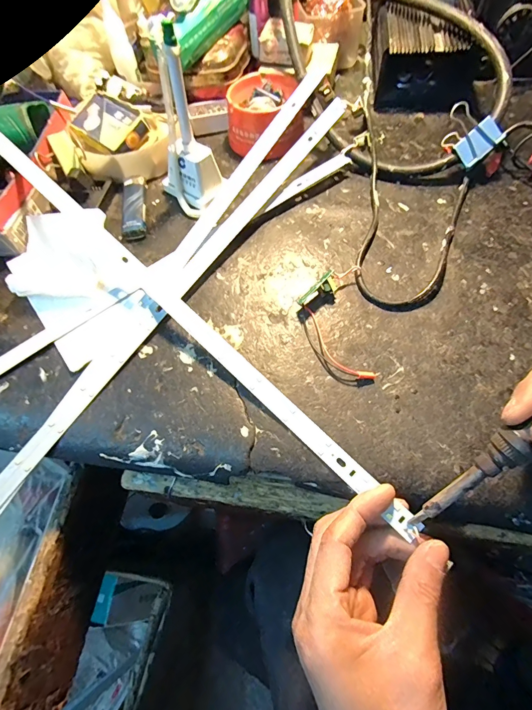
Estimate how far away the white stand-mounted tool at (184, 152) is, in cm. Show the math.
Edges: (161, 22), (215, 193)
Real size across the line of sight ≈ 15.9 cm
Size in the image = √((215 − 161)² + (193 − 22)²) = 179 px
Focal length ≈ 350 px
Depth = focal length × real size ÷ size in the image = 350 × 15.9 ÷ 179 = 31.1 cm
